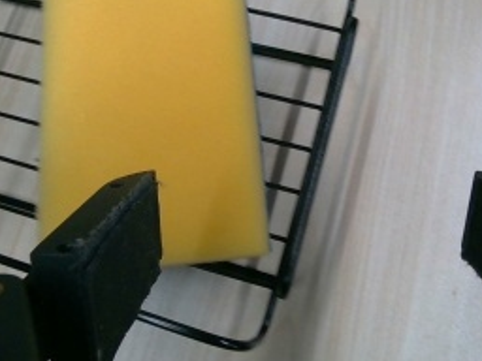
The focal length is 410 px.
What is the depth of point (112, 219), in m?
0.07
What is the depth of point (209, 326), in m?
0.18
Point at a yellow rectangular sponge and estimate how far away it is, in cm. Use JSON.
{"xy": [151, 108], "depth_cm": 12.9}
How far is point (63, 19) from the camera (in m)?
0.14
